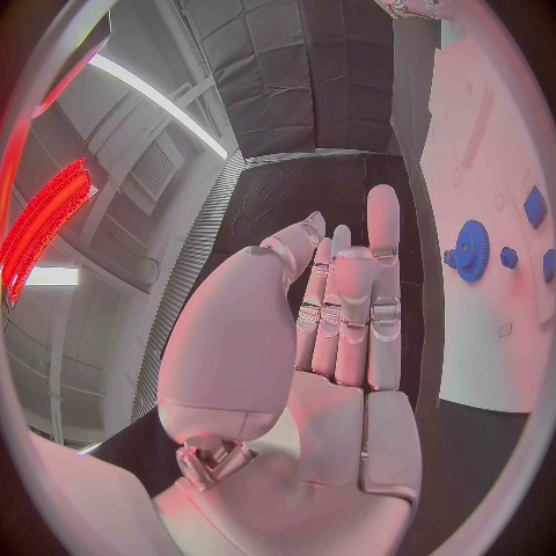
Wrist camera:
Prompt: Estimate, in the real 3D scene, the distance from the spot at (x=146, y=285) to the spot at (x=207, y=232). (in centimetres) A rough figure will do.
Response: 88

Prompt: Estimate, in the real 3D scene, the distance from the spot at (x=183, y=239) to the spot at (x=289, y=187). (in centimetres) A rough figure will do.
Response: 116

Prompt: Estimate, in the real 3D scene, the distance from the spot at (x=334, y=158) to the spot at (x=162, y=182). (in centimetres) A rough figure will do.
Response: 182

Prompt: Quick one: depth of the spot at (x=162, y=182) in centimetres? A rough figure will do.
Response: 139

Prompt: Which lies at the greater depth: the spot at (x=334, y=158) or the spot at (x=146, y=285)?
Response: spot at (x=146, y=285)

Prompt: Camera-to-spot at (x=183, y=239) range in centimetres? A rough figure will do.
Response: 145

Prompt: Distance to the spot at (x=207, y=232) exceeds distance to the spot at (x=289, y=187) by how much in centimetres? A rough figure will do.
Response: 19

